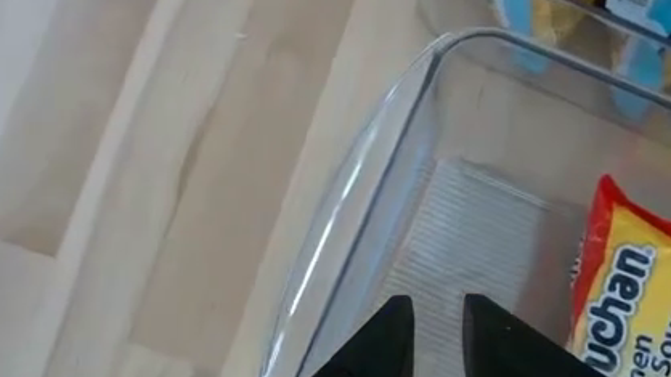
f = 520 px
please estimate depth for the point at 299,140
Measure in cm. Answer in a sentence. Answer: The point at 299,140 appears at a camera distance of 25.9 cm.
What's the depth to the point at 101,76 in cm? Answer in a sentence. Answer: The distance between the lens and the point at 101,76 is 27.2 cm.
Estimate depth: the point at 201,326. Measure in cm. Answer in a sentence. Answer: The range from the camera to the point at 201,326 is 24.8 cm.
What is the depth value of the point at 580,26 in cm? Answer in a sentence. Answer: Seen from the camera, the point at 580,26 lies at a depth of 23.5 cm.
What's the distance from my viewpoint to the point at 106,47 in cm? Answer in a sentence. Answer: The distance between the camera and the point at 106,47 comes out to 27.4 cm.
